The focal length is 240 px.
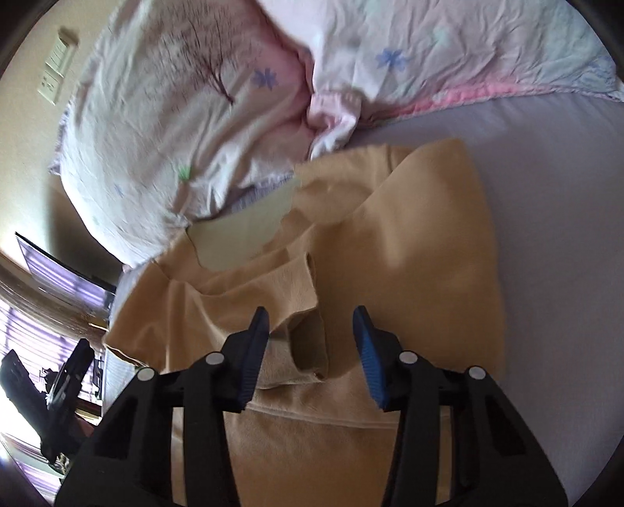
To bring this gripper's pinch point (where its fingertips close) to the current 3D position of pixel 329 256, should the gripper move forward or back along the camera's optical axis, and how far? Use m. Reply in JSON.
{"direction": "forward", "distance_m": 0.028}

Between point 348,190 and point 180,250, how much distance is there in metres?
0.24

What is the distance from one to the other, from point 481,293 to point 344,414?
3.59 inches

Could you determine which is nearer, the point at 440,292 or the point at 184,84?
the point at 440,292

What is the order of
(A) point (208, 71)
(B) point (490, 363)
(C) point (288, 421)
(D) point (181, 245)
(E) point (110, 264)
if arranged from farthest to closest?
(E) point (110, 264)
(D) point (181, 245)
(A) point (208, 71)
(C) point (288, 421)
(B) point (490, 363)

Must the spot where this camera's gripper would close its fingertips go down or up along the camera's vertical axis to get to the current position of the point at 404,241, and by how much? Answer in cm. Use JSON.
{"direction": "up", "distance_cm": 4.4}

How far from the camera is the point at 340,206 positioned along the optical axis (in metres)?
0.18

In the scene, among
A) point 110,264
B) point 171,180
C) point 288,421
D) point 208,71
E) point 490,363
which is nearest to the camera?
point 490,363

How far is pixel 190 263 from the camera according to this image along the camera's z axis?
0.926 feet

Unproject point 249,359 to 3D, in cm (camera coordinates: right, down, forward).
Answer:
(-2.4, 4.1, 8.4)

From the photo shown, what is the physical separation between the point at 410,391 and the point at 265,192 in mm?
239

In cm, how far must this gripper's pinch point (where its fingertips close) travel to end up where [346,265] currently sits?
4.1

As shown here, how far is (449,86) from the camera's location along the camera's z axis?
15.5cm

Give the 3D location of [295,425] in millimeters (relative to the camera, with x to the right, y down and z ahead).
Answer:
(-10, 104, 118)

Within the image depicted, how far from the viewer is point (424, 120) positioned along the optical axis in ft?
0.60

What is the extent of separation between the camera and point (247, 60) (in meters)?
0.17

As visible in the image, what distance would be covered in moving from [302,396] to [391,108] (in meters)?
0.25

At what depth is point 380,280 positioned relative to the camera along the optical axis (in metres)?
0.13

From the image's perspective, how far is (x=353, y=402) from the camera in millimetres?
105

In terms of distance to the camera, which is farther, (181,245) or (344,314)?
(181,245)

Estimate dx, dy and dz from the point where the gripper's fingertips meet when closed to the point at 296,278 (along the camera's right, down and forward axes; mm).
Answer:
(-10, -22, 18)

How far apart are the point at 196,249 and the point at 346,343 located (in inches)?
9.54

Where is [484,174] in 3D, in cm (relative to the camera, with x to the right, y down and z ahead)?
(12.5, -5.8, 13.2)

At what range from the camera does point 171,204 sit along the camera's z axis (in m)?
0.26

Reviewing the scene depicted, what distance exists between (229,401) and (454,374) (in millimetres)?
80

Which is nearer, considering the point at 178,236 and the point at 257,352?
the point at 257,352

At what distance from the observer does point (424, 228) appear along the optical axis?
114 mm
